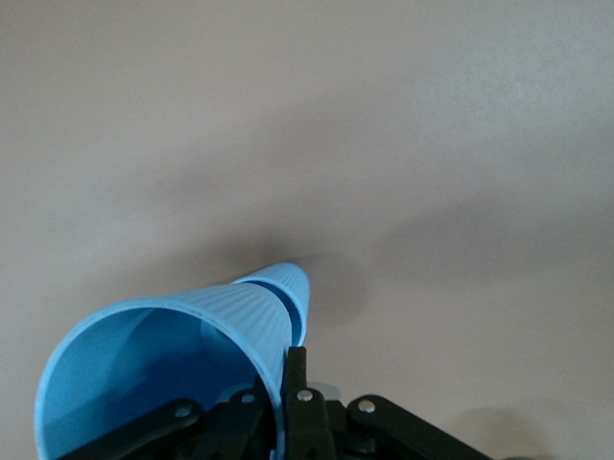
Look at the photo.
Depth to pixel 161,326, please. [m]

Roughly 0.179 m.

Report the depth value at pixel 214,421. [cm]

11.1 cm or so.

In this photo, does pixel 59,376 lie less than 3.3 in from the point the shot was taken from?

no

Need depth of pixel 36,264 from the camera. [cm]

Estimated at 47.0 cm.

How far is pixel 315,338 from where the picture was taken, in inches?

I'd estimate 16.8 in.

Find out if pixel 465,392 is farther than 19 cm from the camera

yes

